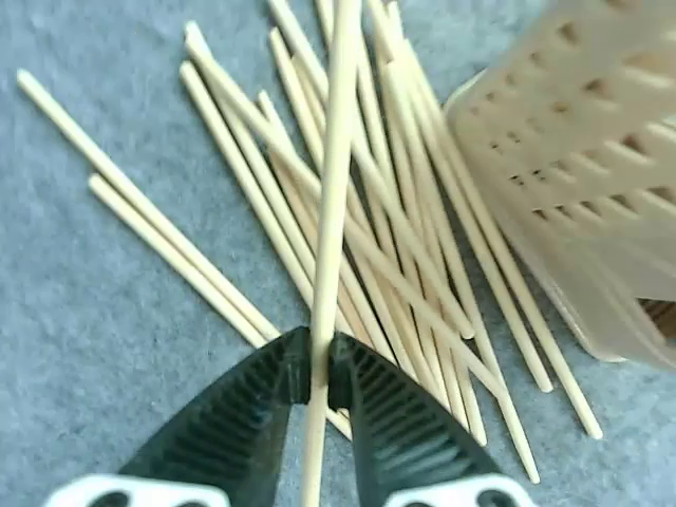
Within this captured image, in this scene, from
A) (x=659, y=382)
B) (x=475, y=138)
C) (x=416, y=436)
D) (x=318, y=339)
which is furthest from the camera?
(x=659, y=382)

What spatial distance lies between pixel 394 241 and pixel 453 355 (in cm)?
5.7

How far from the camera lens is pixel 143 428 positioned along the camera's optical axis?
19.9 cm

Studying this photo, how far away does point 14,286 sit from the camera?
19.4 cm

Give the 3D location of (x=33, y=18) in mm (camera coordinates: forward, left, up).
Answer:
(194, 130, 97)

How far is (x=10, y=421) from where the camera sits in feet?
0.633

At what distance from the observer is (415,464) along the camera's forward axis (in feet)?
0.272

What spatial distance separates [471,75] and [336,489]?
19.3 cm

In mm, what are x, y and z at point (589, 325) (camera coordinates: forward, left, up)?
(205, -103, -31)

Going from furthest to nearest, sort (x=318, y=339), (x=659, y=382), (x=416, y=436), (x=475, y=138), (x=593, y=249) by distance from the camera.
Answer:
(x=659, y=382) > (x=475, y=138) > (x=593, y=249) > (x=318, y=339) > (x=416, y=436)

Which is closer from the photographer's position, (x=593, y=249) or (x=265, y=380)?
(x=265, y=380)

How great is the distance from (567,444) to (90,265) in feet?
0.732

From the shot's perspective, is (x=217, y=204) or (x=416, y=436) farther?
(x=217, y=204)

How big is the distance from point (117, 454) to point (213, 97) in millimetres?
154

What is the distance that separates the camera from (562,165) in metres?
0.147

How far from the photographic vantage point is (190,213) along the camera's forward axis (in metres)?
0.202

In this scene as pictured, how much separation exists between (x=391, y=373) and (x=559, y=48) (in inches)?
3.53

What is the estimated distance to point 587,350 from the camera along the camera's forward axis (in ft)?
0.713

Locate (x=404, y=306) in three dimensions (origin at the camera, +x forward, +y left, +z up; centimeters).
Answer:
(20.8, -2.4, -2.3)

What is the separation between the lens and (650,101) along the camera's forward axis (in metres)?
0.103

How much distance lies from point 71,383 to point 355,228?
0.133 metres

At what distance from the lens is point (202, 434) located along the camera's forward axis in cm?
8.9

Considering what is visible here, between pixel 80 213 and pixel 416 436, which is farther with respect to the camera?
pixel 80 213
